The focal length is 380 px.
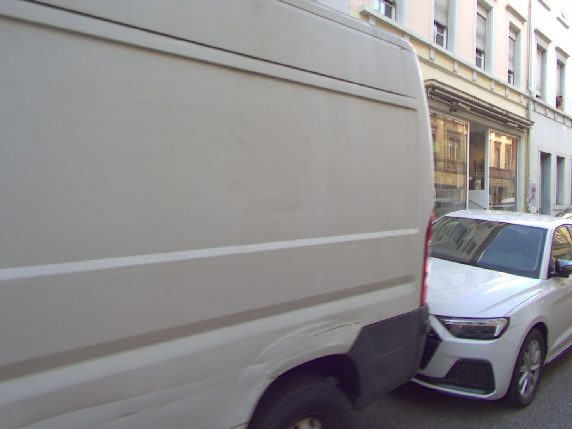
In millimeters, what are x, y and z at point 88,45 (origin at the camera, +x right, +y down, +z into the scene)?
(-572, -475, 1160)

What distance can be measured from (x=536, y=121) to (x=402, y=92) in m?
13.9

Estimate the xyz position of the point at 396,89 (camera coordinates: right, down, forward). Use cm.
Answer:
(52, -56, 176)

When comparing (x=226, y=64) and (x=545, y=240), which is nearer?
(x=226, y=64)

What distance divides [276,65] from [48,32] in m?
0.68

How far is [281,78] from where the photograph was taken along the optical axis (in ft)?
4.63

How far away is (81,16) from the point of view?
3.71 ft

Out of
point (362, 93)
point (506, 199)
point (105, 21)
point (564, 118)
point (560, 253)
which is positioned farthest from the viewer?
point (564, 118)

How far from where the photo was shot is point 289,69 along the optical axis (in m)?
1.40

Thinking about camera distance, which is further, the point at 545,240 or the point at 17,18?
the point at 545,240

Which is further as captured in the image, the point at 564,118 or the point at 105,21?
the point at 564,118

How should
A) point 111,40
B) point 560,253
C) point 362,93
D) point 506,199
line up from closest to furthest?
point 111,40 < point 362,93 < point 560,253 < point 506,199

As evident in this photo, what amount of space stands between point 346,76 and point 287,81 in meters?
0.27

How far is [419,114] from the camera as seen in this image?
2084 mm

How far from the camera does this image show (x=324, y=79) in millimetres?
1507

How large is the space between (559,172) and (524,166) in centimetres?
413

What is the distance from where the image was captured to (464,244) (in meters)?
3.85

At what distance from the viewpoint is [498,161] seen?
13.2m

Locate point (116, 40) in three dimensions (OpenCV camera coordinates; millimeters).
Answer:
(-495, -495, 1166)

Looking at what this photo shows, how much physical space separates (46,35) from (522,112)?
14.0 metres

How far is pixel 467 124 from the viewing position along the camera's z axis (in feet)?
33.4

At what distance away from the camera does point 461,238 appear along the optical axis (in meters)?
3.93

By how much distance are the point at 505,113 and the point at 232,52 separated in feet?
38.3
